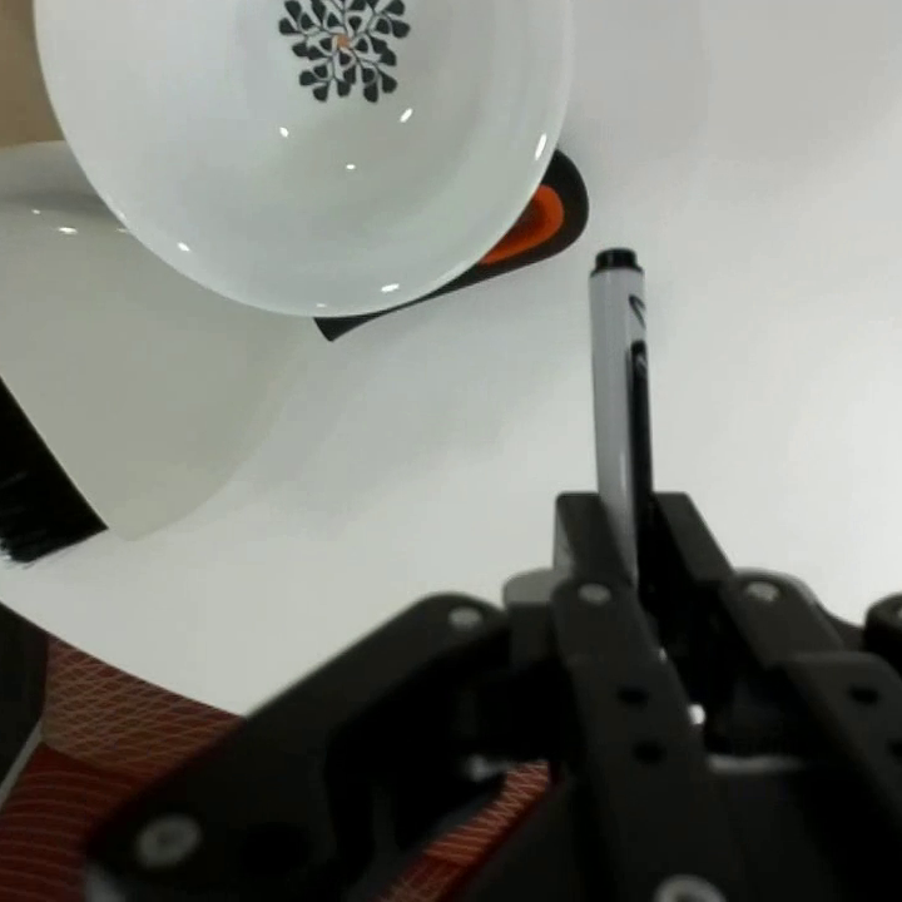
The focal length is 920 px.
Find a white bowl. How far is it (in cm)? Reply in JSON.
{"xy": [322, 189], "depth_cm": 31.3}
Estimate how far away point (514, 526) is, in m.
0.398
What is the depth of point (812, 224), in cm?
32.3
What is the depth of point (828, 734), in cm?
9.2
